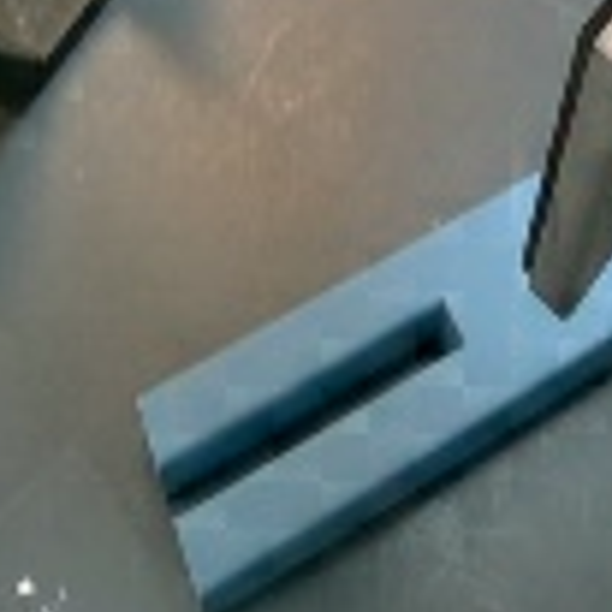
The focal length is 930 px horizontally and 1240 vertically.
range to the surface at (x=389, y=412) ... 21.6 cm
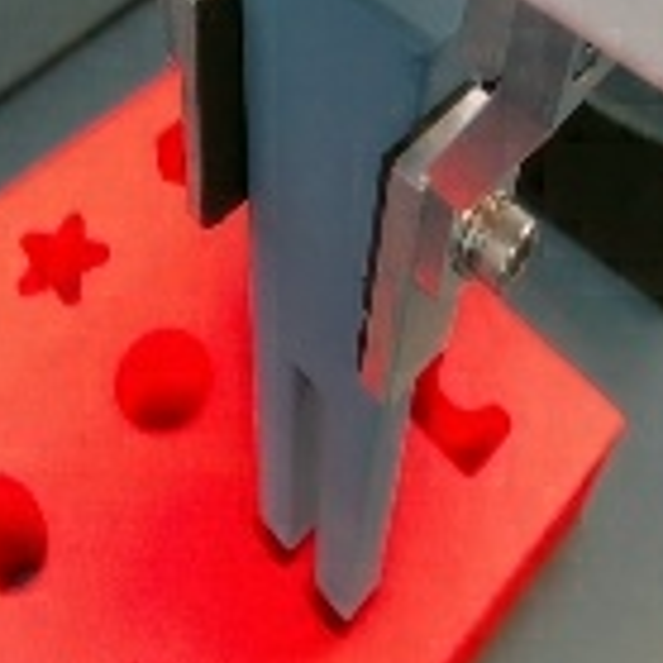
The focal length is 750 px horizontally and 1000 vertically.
range to the surface at (x=622, y=379) ... 34.6 cm
